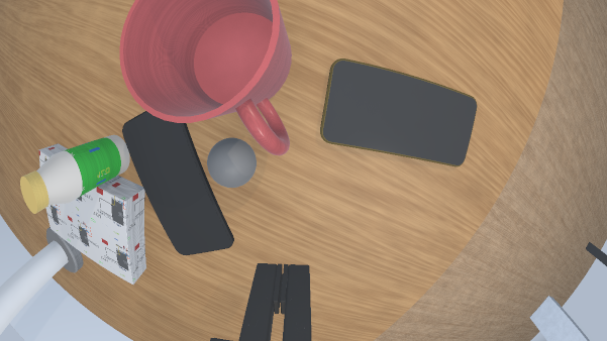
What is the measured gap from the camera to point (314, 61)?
0.583 feet

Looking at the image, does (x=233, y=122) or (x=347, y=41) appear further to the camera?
(x=233, y=122)

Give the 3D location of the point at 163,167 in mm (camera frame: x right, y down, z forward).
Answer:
(-132, -2, 198)

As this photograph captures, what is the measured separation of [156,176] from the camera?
200 mm

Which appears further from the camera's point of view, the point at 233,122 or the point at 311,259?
the point at 311,259

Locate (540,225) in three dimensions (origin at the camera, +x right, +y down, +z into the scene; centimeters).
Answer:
(161.1, 38.1, 100.8)

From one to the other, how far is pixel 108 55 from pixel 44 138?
18.7 cm

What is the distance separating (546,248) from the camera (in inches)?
42.66

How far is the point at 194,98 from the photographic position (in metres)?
0.154

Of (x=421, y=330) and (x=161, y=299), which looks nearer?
(x=161, y=299)

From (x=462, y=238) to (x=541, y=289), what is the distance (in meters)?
2.591

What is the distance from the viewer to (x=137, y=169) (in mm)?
198

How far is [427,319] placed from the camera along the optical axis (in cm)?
120.6

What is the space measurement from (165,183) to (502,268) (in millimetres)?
1834

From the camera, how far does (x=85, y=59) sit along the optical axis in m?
0.167

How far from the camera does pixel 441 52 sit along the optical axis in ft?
0.563

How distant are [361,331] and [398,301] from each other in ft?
0.248
